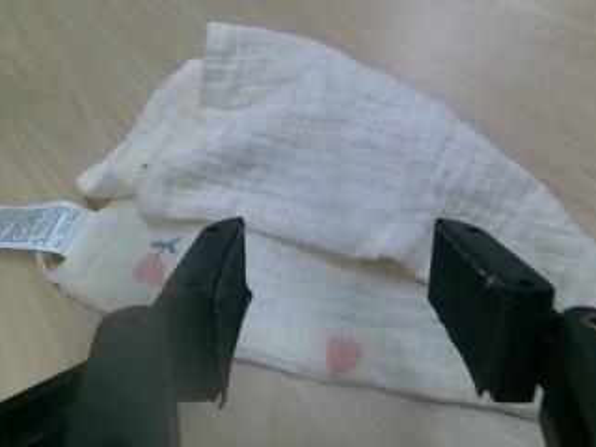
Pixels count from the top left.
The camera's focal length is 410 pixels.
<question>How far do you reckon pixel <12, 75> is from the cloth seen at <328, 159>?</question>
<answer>10.4in.</answer>
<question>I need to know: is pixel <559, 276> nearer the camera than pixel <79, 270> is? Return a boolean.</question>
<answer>True</answer>
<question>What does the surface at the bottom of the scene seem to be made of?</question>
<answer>It seems to be made of light wood or a wood-look laminate.</answer>
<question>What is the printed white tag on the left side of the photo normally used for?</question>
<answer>It gives information about the item it is attached to, such as its material and care instructions.</answer>
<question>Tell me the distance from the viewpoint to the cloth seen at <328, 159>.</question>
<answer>7.6in.</answer>
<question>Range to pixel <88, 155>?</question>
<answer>9.6in.</answer>
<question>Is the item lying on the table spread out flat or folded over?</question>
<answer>Loosely folded over</answer>
